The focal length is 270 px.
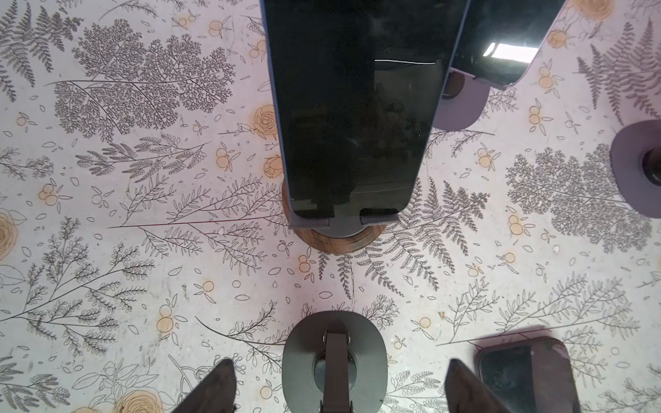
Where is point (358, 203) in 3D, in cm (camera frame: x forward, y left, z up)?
(16.0, -1.6, 0.1)

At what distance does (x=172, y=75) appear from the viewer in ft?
0.835

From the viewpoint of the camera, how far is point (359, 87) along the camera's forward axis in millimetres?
113

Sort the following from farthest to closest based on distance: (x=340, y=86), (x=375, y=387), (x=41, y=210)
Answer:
(x=41, y=210) → (x=375, y=387) → (x=340, y=86)

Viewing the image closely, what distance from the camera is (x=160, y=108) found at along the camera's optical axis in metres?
0.250

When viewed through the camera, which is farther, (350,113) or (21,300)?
(21,300)

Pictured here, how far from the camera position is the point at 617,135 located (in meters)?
0.240

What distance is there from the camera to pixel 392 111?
0.397ft

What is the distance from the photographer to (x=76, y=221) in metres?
0.234

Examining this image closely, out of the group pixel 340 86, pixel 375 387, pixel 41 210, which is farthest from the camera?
pixel 41 210

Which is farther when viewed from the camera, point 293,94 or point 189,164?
point 189,164

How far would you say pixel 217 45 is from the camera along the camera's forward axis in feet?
0.850

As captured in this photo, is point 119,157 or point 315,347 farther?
point 119,157

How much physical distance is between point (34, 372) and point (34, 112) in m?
0.201

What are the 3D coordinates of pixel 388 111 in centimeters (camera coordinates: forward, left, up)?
(12.1, -2.5, 3.9)

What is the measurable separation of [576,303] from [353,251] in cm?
19.0

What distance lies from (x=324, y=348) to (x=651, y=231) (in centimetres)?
29.5

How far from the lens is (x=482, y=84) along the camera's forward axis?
0.249 metres

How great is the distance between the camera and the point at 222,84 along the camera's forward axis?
9.95 inches

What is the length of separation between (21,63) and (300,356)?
34.0cm

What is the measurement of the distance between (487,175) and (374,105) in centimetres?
16.8

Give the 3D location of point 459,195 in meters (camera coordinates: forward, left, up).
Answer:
(0.233, -0.111, 0.008)
